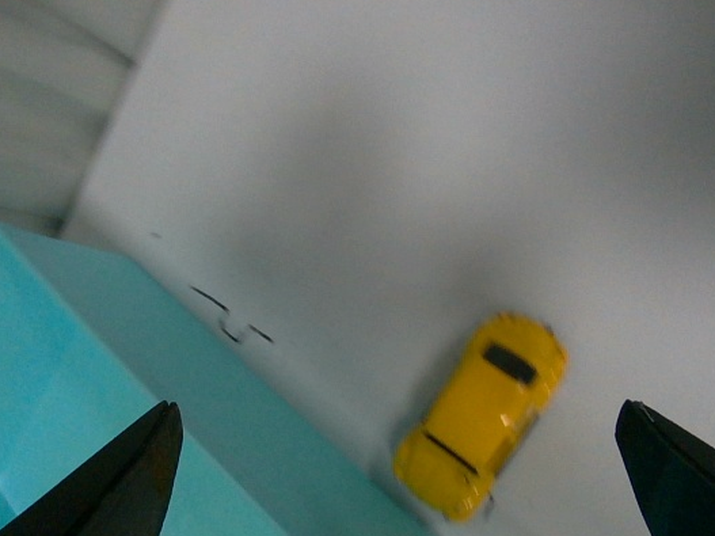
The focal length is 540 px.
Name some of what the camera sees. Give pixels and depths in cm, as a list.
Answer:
- toy (485, 413): 23.8 cm

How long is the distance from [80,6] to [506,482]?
37.5 centimetres

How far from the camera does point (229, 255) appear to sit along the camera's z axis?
0.349 meters

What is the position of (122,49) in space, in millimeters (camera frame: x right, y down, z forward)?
(-167, -155, 385)

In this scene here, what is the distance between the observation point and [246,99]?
35.4 centimetres

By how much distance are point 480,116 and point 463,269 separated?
0.083 metres

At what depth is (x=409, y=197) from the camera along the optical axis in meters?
0.306

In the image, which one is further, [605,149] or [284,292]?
[284,292]

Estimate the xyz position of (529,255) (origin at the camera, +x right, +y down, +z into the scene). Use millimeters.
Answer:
(87, -6, 277)

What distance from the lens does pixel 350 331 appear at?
1.027 feet

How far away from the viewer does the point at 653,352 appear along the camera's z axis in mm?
250

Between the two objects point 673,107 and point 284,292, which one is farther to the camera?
point 284,292

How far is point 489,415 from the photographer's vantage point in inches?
9.35

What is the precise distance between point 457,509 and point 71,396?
0.958 feet

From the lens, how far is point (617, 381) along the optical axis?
254mm

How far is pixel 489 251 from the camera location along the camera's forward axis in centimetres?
28.6

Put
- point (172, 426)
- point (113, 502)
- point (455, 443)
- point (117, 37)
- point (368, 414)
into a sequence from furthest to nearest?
1. point (117, 37)
2. point (368, 414)
3. point (455, 443)
4. point (172, 426)
5. point (113, 502)

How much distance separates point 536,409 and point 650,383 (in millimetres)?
54
